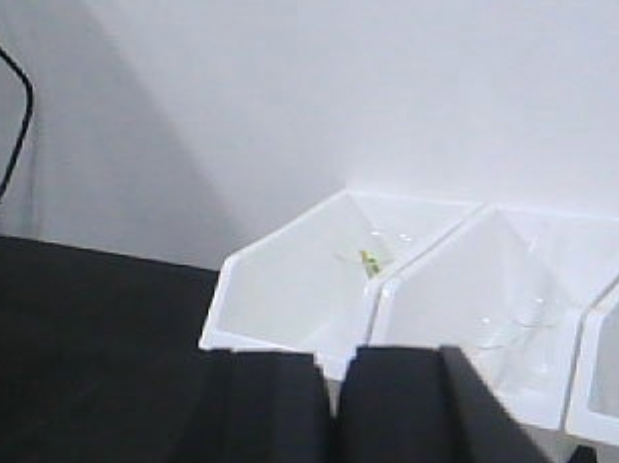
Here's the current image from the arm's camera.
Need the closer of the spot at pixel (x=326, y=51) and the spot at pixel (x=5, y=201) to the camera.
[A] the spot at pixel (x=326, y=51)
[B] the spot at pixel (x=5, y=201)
A
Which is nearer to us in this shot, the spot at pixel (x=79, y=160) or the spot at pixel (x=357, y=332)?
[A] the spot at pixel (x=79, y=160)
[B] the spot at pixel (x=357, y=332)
B
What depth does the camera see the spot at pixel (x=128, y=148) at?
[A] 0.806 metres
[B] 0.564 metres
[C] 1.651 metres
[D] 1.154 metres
D
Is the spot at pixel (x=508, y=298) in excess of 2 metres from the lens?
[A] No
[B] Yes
A
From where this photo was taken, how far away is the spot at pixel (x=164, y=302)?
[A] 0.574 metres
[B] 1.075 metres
B
